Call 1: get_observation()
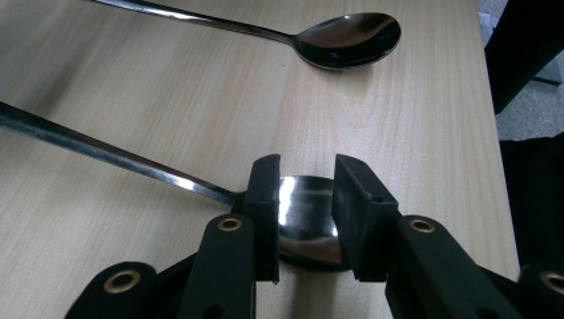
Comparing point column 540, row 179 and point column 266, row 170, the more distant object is point column 540, row 179.
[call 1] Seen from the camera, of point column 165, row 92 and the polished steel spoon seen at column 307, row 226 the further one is point column 165, row 92.
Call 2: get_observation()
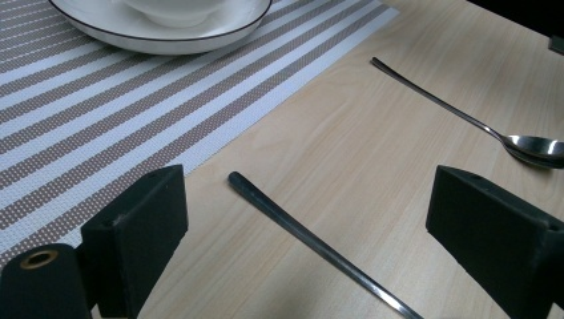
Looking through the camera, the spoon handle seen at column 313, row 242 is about 6.4 inches away.
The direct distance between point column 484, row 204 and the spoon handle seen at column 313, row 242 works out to 4.0 inches.
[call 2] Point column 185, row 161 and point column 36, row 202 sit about 3.1 inches from each other.
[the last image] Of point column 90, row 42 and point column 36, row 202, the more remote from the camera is point column 90, row 42.
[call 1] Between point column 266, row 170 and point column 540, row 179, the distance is 7.7 inches.
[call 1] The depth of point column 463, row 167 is 5.0 inches.
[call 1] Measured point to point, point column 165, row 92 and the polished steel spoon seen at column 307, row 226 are 3.6 inches apart.
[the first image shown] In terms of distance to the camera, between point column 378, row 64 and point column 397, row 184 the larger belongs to point column 378, row 64.
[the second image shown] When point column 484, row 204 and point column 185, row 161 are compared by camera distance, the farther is point column 185, row 161.
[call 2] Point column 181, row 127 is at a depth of 7.8 inches.
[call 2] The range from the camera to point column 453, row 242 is 3.4 inches.
